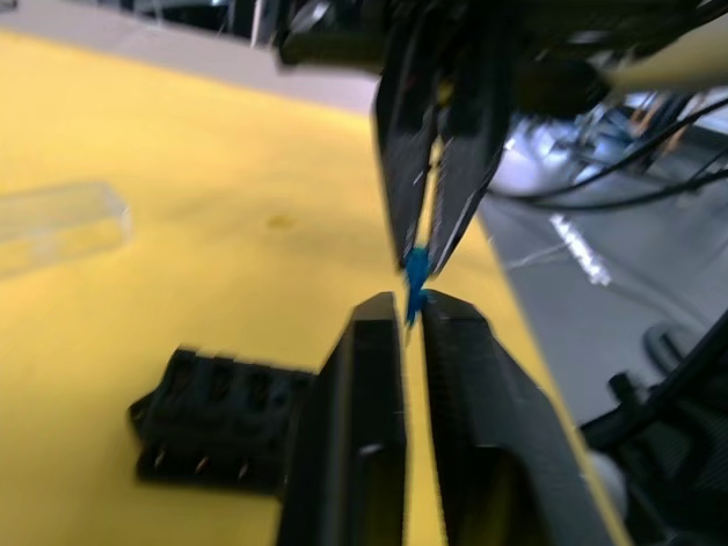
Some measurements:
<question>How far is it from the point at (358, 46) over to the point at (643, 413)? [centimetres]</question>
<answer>Around 59.7 centimetres, point to point.</answer>
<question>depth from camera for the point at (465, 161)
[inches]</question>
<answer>I'd estimate 3.6 inches.</answer>
